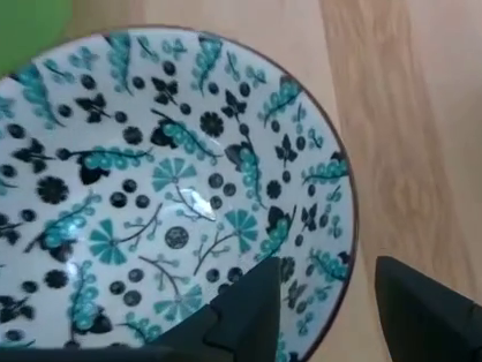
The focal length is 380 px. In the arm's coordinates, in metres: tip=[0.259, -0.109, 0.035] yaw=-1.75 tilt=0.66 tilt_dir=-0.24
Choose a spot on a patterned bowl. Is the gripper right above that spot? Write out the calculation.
Patterned bowl: pixel (138, 168)
Going straight down, the gripper lands at: (331, 276)
Gap right in the image: about -0.070 m
Gap up in the image: about 0.043 m
Image right, in the arm's axes = (cos(yaw), sin(yaw)) = (cos(-1.75), sin(-1.75)) = (-0.178, -0.984)
Image up, in the arm's axes = (-sin(yaw), cos(yaw)) = (0.984, -0.178)
Move = gap right * image right + gap up * image up = -0.070 * (-0.178, -0.984) + 0.043 * (0.984, -0.178) = (0.055, 0.061) m
Target = tip + move = (0.259, -0.109) + (0.055, 0.061) = (0.314, -0.048) m
Length of the move = sqrt(0.055^2 + 0.061^2) = 0.082 m
Lined up (within 0.02 m)? 0.082 >= 0.02, so no
